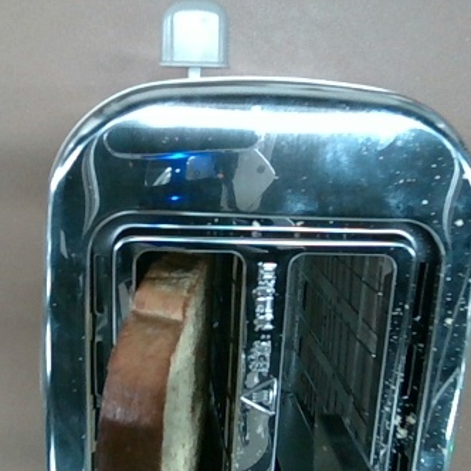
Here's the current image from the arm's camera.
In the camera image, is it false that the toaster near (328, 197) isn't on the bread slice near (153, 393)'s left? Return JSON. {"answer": "no"}
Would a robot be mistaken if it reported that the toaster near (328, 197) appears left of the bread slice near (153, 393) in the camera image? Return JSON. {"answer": "yes"}
